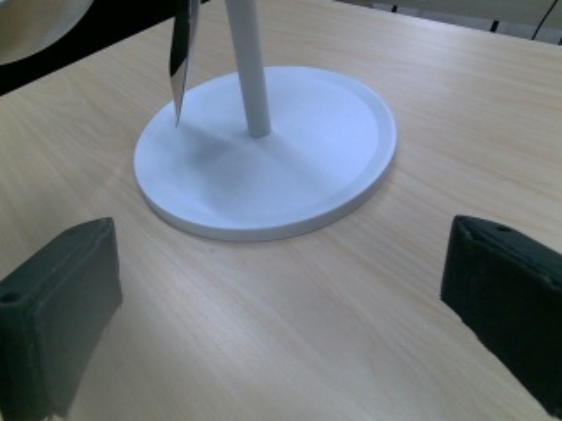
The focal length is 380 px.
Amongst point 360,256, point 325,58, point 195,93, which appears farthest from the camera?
point 325,58

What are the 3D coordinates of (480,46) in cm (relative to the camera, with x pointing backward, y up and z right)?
(-38.4, 15.9, 19.1)

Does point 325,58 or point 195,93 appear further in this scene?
point 325,58

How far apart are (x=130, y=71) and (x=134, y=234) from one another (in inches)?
10.54

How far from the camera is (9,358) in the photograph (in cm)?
5.7

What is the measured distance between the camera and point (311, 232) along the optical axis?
247mm

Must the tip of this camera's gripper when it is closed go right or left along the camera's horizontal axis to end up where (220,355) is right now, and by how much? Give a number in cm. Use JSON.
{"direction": "left", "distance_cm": 3.0}

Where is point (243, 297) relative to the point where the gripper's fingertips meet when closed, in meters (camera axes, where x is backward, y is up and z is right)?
(-0.106, -0.044, -0.021)

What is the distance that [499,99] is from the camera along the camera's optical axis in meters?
0.324

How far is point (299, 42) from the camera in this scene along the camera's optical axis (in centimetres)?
43.6

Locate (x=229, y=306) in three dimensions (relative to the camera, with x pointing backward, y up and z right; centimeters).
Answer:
(-21.5, -5.4, -3.0)

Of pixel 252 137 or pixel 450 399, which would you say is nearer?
pixel 450 399

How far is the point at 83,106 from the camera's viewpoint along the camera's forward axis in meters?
0.396

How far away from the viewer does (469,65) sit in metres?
0.363

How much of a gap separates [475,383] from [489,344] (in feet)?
0.376

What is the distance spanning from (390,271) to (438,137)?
130mm

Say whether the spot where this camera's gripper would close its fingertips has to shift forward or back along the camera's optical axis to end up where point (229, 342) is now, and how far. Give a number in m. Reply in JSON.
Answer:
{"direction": "forward", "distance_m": 0.088}

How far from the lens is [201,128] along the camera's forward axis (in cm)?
31.9

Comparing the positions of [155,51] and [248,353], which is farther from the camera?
[155,51]

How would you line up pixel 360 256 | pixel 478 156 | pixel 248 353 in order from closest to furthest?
pixel 248 353 → pixel 360 256 → pixel 478 156

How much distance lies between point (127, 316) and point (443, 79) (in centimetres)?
32.5

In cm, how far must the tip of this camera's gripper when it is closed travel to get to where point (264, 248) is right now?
13.1

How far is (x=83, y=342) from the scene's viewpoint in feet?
0.237

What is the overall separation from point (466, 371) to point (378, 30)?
0.373 m

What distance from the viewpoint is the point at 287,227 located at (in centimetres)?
24.0

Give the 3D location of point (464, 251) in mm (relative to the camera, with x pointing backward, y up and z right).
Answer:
(-89, -9, 41)

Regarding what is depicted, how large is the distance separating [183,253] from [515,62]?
0.336 metres
